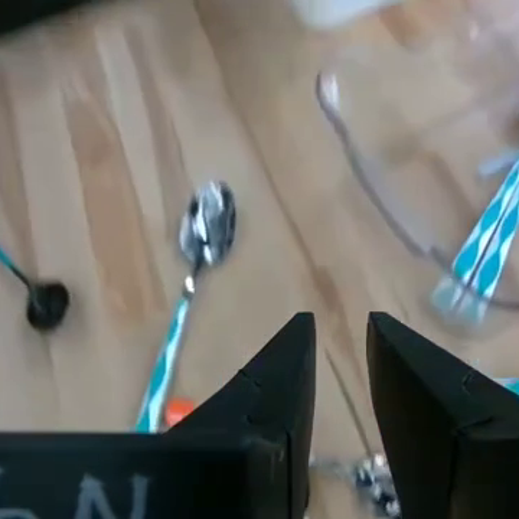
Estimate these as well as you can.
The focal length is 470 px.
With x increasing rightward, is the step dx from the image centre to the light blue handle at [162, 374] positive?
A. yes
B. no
B. no
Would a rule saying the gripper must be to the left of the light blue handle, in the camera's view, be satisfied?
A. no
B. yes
A. no
